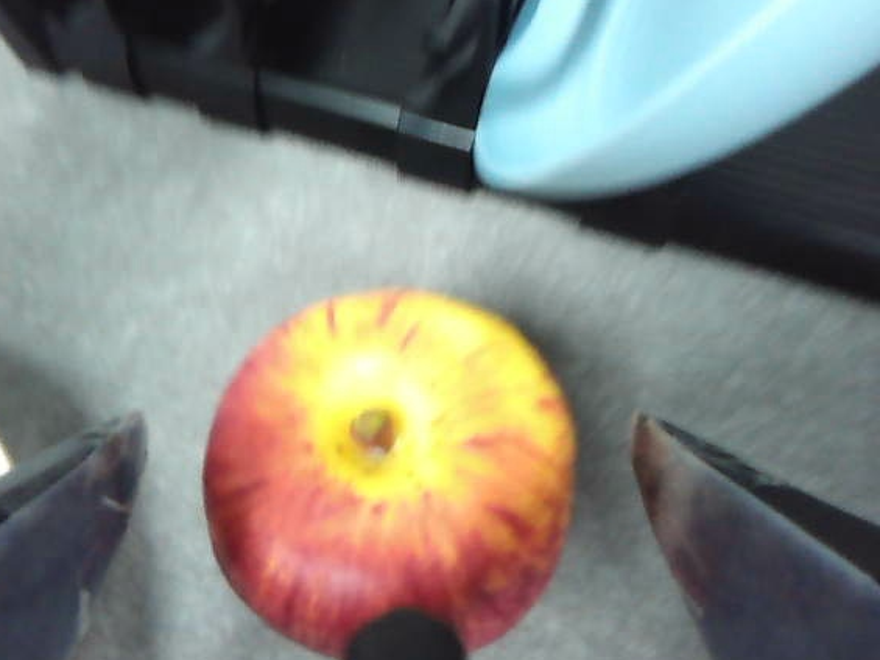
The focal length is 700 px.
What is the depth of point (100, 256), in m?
0.215
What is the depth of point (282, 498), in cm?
11.6
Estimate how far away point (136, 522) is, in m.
0.179
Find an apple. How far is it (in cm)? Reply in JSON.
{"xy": [390, 467], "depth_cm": 11.7}
